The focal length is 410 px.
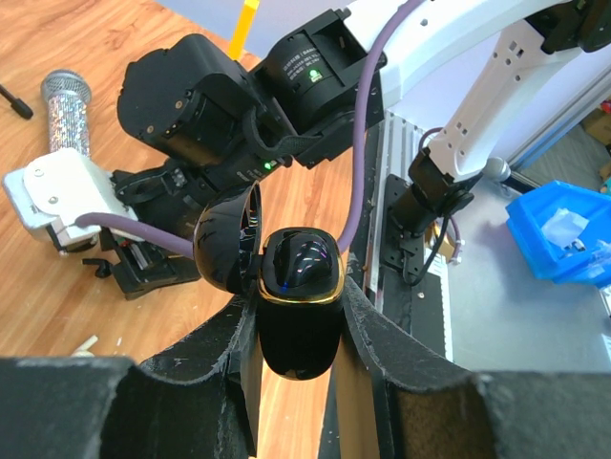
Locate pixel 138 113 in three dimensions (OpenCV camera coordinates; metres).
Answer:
(-0.095, -0.066, 0.235)

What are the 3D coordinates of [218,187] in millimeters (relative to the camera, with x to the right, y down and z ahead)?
(-64, -30, 302)

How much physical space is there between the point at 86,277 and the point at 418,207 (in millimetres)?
437

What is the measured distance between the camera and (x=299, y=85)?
0.277 metres

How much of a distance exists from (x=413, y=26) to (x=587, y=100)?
673mm

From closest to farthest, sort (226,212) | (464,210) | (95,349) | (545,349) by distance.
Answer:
1. (226,212)
2. (95,349)
3. (545,349)
4. (464,210)

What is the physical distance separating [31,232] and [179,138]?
103 mm

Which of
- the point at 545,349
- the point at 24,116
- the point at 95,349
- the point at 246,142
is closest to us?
the point at 246,142

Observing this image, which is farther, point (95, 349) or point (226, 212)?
point (95, 349)

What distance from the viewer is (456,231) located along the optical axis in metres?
0.689

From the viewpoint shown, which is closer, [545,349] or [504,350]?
[504,350]

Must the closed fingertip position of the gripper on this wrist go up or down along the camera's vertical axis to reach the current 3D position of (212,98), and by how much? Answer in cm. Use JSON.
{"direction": "up", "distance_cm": 9.4}

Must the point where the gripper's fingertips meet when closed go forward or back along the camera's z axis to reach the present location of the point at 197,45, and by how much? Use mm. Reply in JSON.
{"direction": "forward", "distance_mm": 80}

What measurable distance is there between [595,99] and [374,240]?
0.526 meters

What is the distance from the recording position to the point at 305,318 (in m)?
0.103

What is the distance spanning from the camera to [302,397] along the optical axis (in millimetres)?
416

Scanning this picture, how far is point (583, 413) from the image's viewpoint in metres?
0.032

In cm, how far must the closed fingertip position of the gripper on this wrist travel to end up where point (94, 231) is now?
15.5

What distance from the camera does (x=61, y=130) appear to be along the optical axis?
43.2 centimetres

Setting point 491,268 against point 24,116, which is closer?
point 24,116

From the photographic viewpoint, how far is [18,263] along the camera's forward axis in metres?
0.374

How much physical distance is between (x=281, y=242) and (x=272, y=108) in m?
0.193

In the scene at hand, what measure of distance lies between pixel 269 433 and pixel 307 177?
0.363m

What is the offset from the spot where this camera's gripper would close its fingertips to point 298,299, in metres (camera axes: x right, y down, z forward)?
(0.000, -0.002, -0.050)

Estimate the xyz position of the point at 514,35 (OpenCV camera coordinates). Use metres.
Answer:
(0.198, -0.184, 0.391)

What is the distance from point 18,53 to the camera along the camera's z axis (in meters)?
0.523

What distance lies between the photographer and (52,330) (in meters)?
0.354
